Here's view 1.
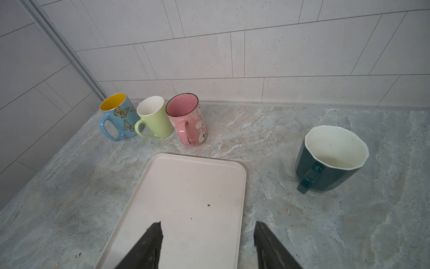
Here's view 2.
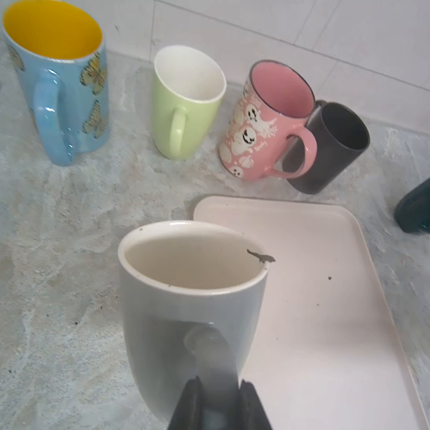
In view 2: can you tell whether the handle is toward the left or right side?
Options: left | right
left
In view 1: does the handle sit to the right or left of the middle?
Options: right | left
right
